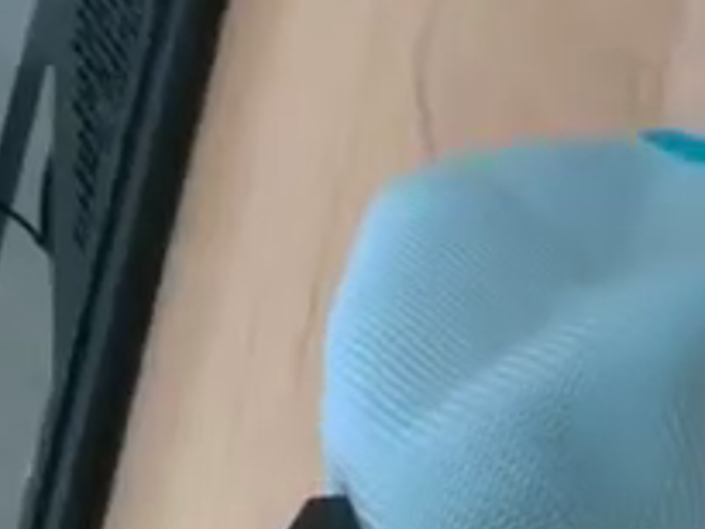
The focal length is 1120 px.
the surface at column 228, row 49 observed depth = 0.384 m.
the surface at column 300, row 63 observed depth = 0.366 m.
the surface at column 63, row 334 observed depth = 0.376 m.
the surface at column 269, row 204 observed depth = 0.356 m.
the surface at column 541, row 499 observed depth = 0.087 m.
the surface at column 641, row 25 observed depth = 0.307 m.
